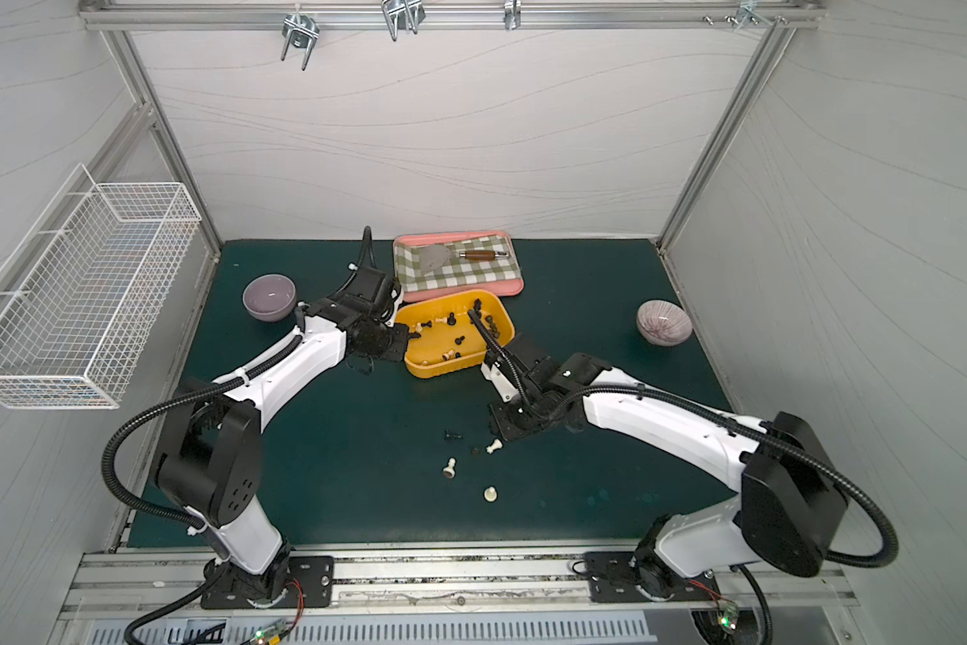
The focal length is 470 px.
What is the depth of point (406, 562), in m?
0.78
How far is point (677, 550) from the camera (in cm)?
61.9
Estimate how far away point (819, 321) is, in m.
0.80
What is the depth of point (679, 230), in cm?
120.8
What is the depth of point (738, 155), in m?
1.01
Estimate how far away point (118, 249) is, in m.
0.78
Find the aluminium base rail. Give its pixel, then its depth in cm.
(104, 585), 76.1 cm
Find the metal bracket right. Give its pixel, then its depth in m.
(749, 10), 0.778 m
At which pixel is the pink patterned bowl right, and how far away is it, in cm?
(660, 322), 106.0 cm
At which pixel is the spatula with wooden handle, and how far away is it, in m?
(431, 257), 1.192 m
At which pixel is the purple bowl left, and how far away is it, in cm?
(271, 297), 107.8 cm
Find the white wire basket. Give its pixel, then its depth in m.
(67, 316), 0.696 m
